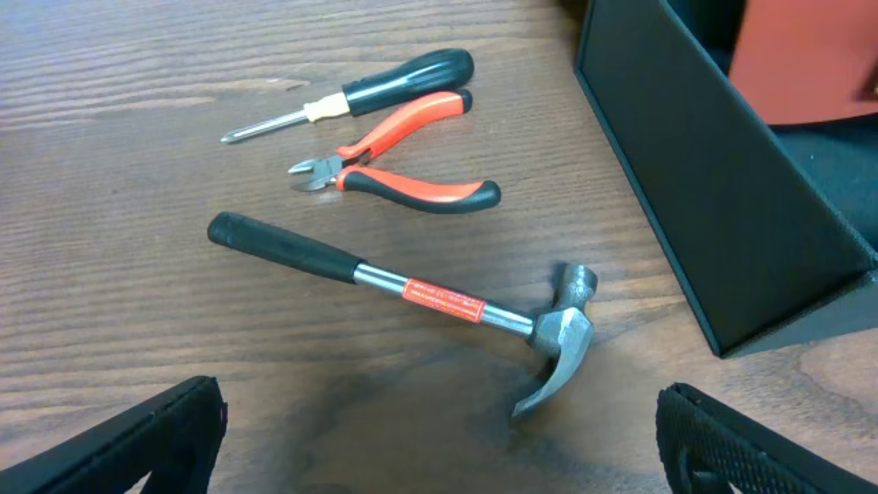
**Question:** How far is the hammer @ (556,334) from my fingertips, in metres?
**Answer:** 0.089

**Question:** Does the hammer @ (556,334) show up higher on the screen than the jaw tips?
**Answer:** yes

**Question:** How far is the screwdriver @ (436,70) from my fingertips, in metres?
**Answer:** 0.205

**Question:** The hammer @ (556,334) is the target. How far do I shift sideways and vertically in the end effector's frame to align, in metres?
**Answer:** right: 0.044, down: 0.034

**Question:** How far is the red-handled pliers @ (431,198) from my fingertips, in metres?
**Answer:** 0.130

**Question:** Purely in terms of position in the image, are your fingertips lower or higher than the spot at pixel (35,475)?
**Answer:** higher

